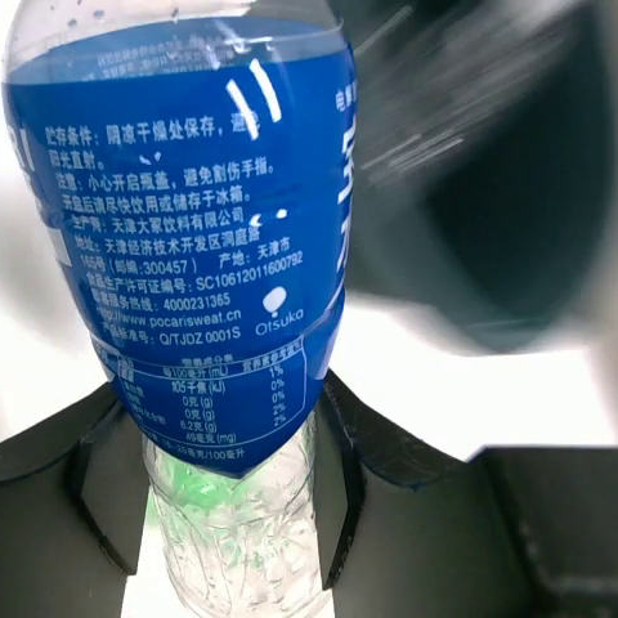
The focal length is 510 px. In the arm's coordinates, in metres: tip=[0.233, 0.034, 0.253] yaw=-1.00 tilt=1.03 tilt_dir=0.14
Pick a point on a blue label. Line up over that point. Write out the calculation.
Blue label: pixel (186, 155)
Spot straight below the gripper: (46, 340)
Offset right in the image ≈ -0.051 m (as if seen from straight overhead; perspective puts the point's pixel right of the landing spot)
Offset up in the image ≈ 0.037 m
Image right, in the arm's axes = (cos(yaw), sin(yaw)) = (cos(-1.00), sin(-1.00)) = (0.540, -0.841)
Image up, in the arm's axes = (-sin(yaw), cos(yaw)) = (0.841, 0.540)
Move = offset right * image right + offset up * image up = -0.051 * (0.540, -0.841) + 0.037 * (0.841, 0.540) = (0.004, 0.063) m
New position = tip + move = (0.233, 0.034) + (0.004, 0.063) = (0.237, 0.097) m
Length of the move = sqrt(0.004^2 + 0.063^2) = 0.063 m
Lined up already (within 0.02 m)? 0.063 >= 0.02, so no
